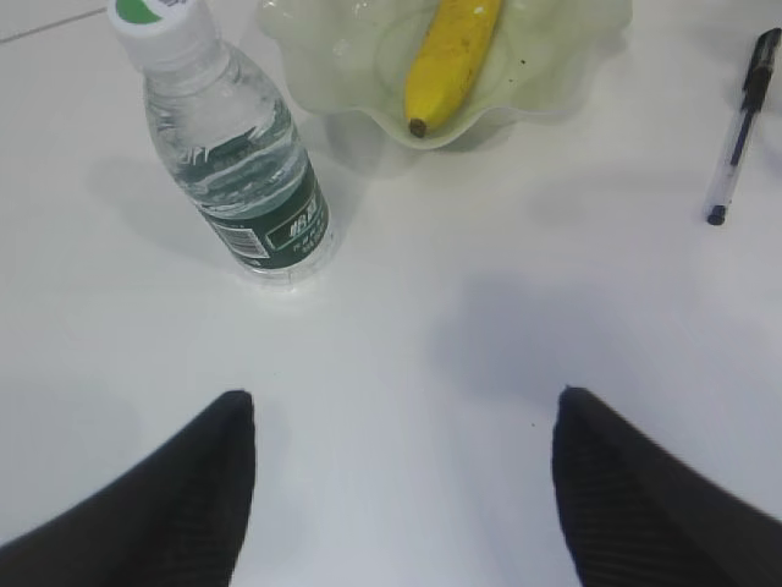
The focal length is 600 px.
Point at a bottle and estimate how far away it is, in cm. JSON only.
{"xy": [238, 159], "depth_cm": 24.6}
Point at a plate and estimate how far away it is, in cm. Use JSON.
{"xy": [550, 67], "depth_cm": 38.1}
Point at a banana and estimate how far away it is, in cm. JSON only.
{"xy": [452, 55], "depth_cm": 35.9}
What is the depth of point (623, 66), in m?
0.392
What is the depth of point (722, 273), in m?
0.326
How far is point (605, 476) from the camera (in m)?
0.093
